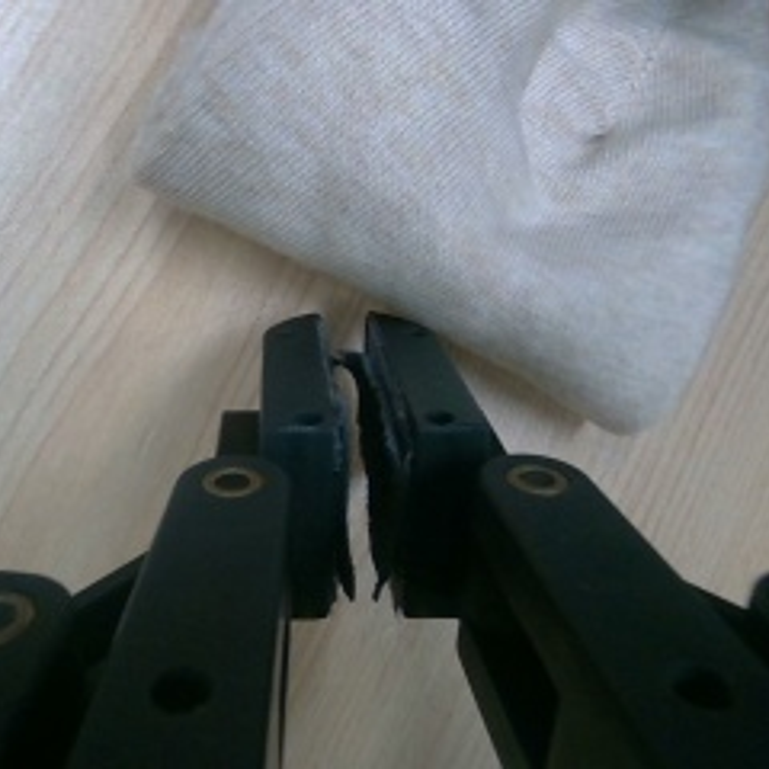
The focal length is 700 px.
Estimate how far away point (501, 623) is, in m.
0.072
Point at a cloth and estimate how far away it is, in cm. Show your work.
Position in the image: (495, 155)
Opposite edges: (206, 216), (748, 216)
Span in the image = 748 − 206 = 542 px
True span ≈ 7.6 cm
Depth = focal length × true span ÷ span in the image = 700 × 7.6 ÷ 542 = 9.8 cm
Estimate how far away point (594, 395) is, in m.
0.101
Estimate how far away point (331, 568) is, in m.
0.080
